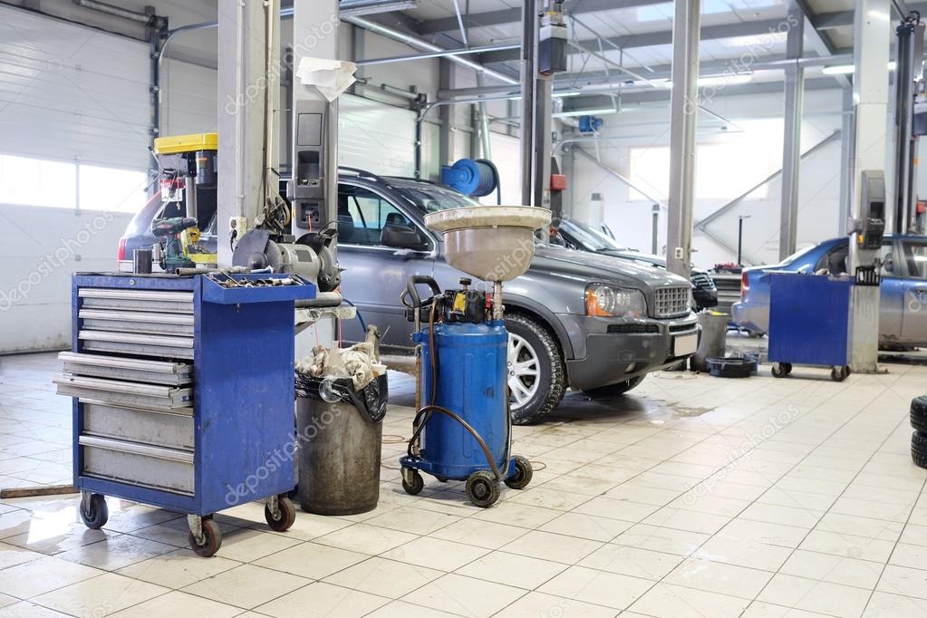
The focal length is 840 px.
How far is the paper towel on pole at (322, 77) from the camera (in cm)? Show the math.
Edges: (296, 77), (355, 77)
True size ≈ 31.5 cm
Size in pixels = 355 − 296 = 59 px
Distance from the camera = focal length × true size ÷ size in pixels = 840 × 31.5 ÷ 59 = 448.5 cm
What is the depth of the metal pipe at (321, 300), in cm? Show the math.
Edges: (294, 302), (342, 298)
True size ≈ 22.9 cm
Size in pixels = √((342 − 294)² + (302 − 298)²) = 48 px
Distance from the camera = focal length × true size ÷ size in pixels = 840 × 22.9 ÷ 48 = 400.8 cm
